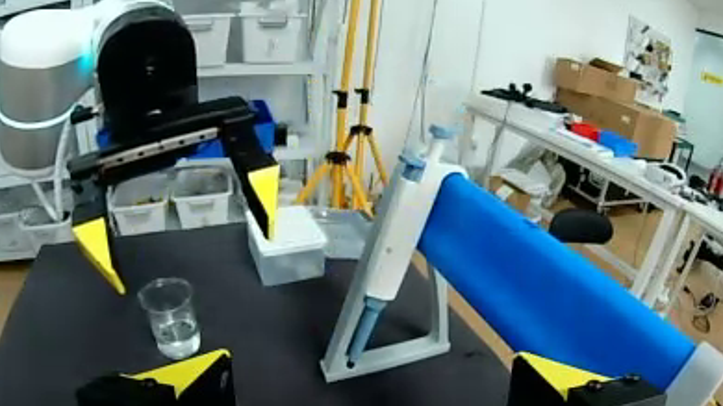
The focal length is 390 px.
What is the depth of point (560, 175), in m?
2.895
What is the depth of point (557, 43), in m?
2.858
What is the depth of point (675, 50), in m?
3.570
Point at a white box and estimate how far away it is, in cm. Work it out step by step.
Position in the image: (290, 258)
Endpoints: (251, 251), (324, 239)
Apparent size = √((324 - 251)² + (251 - 239)²) = 74 px
Physical size ≈ 11.1 cm
Depth = focal length · physical size / apparent size = 390 · 11.1 / 74 = 58.5 cm
